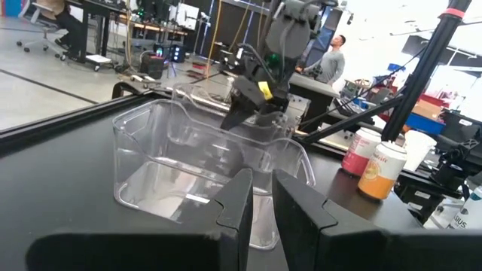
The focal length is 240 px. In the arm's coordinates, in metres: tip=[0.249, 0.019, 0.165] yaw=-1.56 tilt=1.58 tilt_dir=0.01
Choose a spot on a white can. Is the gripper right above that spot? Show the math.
White can: pixel (468, 219)
Going straight down, the gripper lands: below the image
Gap right in the image ≈ 0.324 m
Gap up in the image ≈ 0.176 m
Image right, in the arm's axes = (cos(yaw), sin(yaw)) = (cos(-1.56), sin(-1.56)) = (0.011, -1.000)
Image up, in the arm's axes = (-sin(yaw), cos(yaw)) = (1.000, 0.011)
Move = gap right × image right + gap up × image up = 0.324 × (0.011, -1.000) + 0.176 × (1.000, 0.011) = (0.180, -0.322) m
Goal = tip + move = (0.249, 0.019) + (0.180, -0.322) = (0.429, -0.303) m
Length of the move = √(0.180² + (-0.322)²) = 0.369 m
Lined up (within 0.02 m)? 0.369 ≥ 0.02, so no
